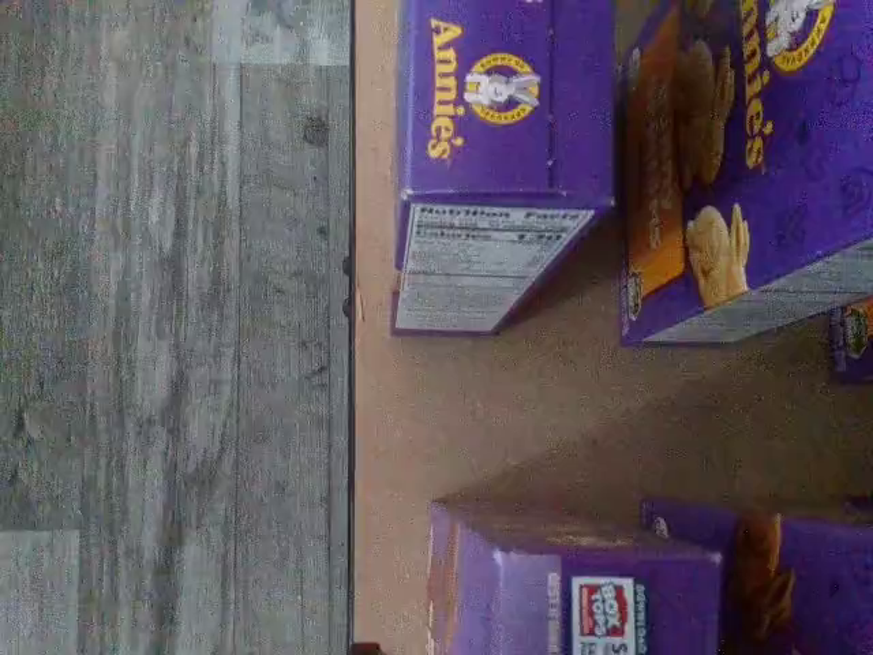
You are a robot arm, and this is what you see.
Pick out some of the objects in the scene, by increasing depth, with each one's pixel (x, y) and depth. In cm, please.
1. purple cracker box: [501, 581], 16.3 cm
2. purple cracker box: [505, 138], 17.6 cm
3. purple cracker box: [828, 551], 21.5 cm
4. purple cracker box: [748, 124], 25.1 cm

